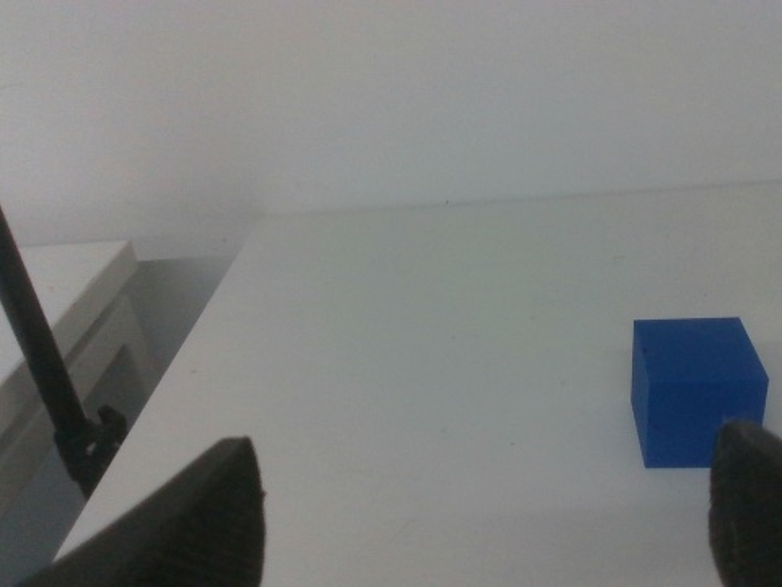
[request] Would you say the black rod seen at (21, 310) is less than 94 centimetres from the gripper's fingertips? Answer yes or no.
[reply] Yes.
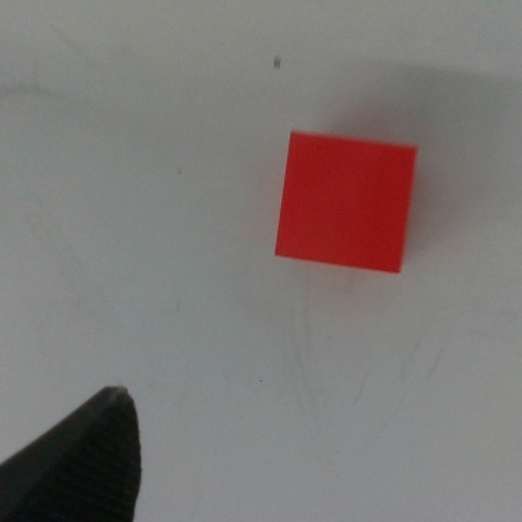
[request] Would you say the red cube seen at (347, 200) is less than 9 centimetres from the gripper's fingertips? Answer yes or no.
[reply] No.
